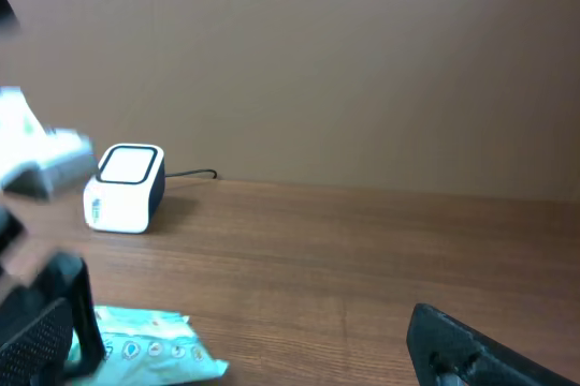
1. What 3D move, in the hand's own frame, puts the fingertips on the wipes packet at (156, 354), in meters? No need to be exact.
0.06 to the left, 0.14 down and 0.11 forward
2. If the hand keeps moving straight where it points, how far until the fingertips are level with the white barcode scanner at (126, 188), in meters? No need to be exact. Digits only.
0.34
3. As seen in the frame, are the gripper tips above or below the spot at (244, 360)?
above
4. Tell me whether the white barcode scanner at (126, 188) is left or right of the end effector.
left
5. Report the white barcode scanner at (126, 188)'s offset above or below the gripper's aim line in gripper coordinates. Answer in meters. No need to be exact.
0.11 down
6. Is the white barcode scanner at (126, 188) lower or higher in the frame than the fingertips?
higher
